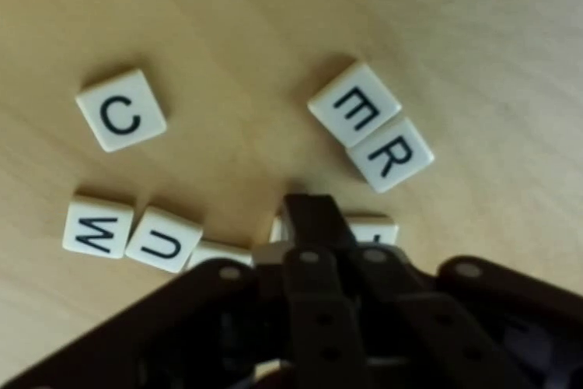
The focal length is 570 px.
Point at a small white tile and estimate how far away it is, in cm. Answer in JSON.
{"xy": [117, 103], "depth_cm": 15.0}
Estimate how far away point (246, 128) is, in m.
0.159
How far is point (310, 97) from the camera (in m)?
0.155
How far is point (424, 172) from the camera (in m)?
0.169
